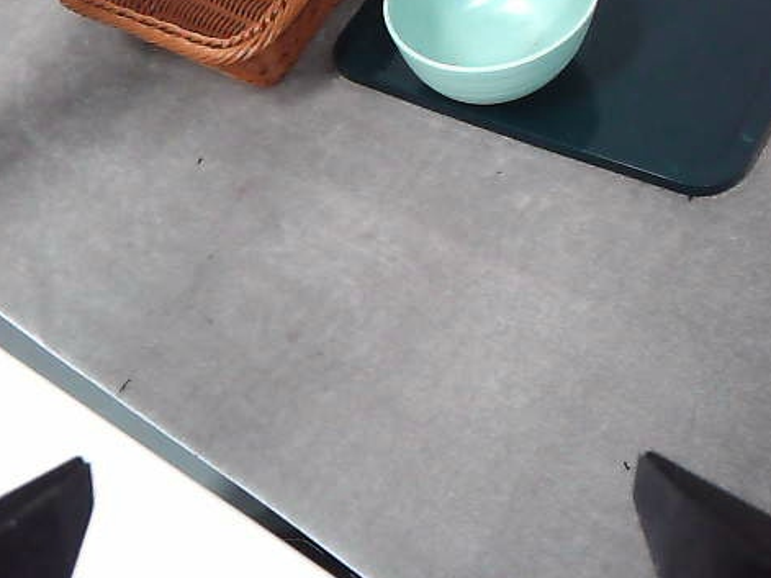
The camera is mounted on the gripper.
Q1. Determine the axial distance between the fingertips and the bowl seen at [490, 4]. Use cm. Roughly is fine. Leave out the unit.
A1. 40

Q2. Up or down in my own frame, to aim at the bowl?
A2. up

Q3. What's the lateral misalignment of the bowl relative to the jaws (cm)? Roughly is fine. Leave out the unit. Use signs: + is left.
A3. -8

